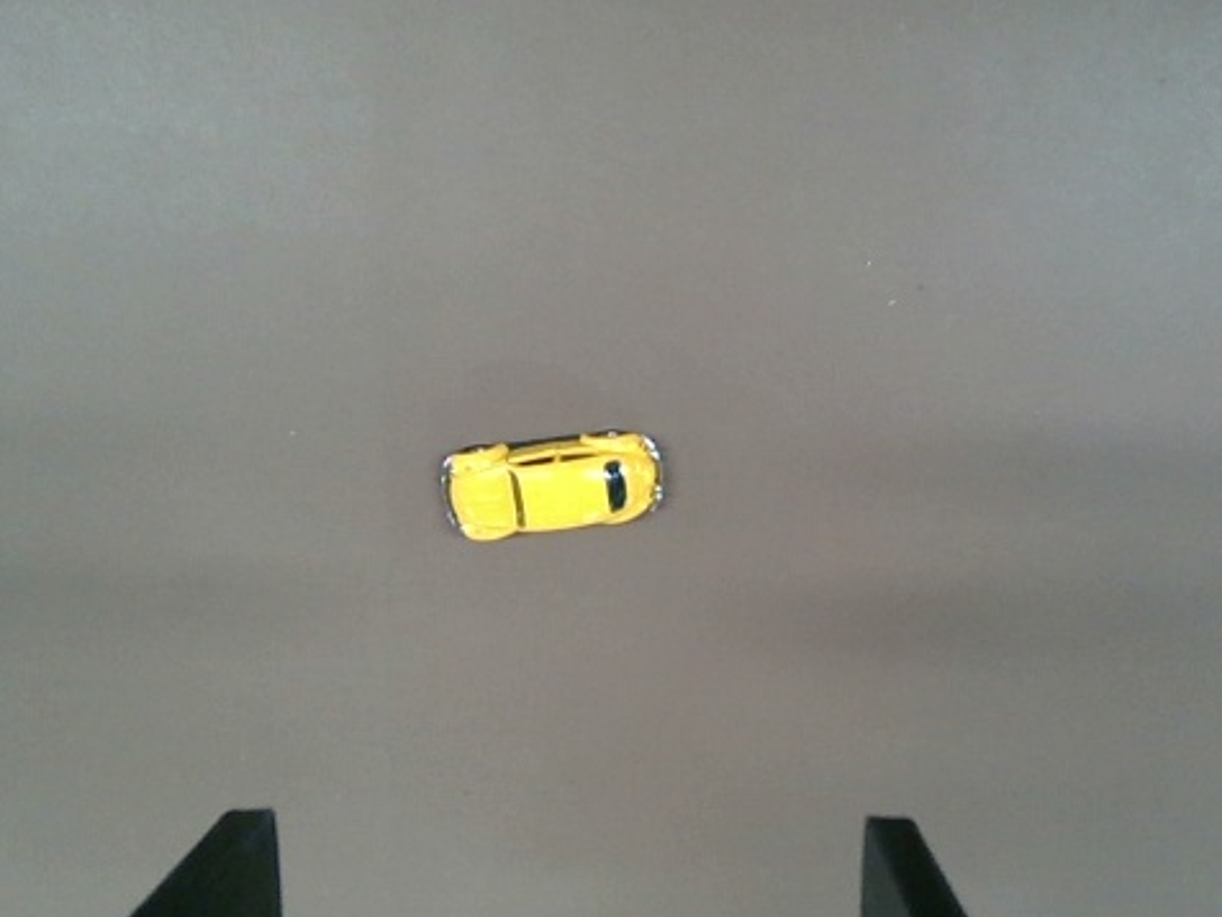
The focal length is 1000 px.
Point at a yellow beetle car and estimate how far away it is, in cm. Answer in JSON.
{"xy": [578, 479], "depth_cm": 49.1}
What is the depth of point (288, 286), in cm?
50.2
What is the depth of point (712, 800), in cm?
57.1
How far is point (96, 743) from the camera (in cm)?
56.0
